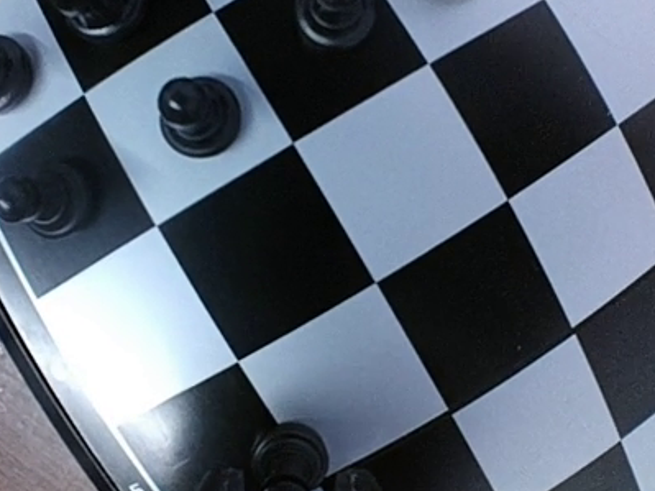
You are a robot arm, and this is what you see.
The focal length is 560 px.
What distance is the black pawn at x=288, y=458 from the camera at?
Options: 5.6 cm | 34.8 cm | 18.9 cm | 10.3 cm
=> 10.3 cm
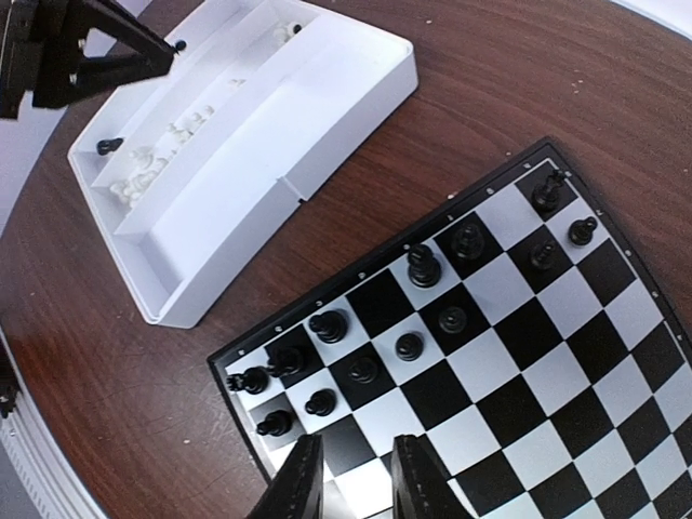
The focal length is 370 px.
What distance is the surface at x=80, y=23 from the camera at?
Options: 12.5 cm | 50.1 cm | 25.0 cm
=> 12.5 cm
